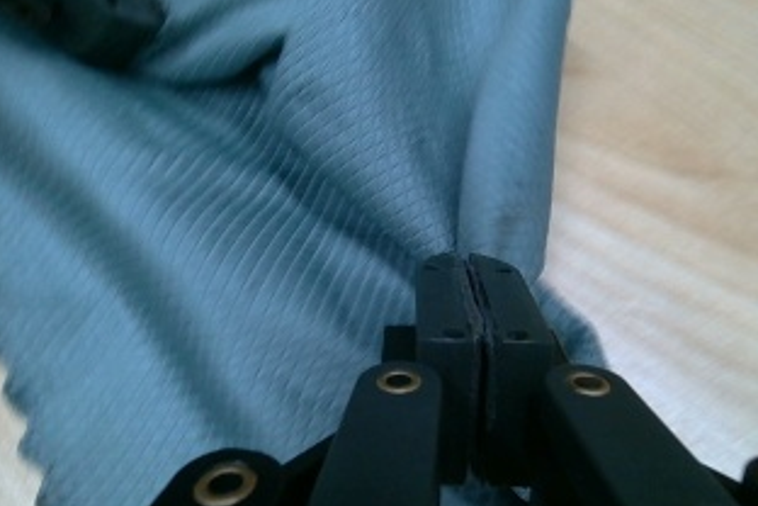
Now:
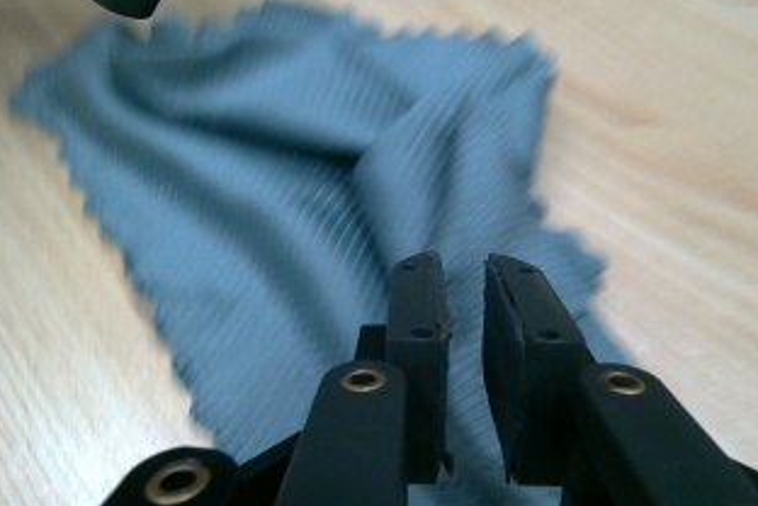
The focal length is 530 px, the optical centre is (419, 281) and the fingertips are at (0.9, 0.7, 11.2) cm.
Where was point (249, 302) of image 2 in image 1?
[109, 305]
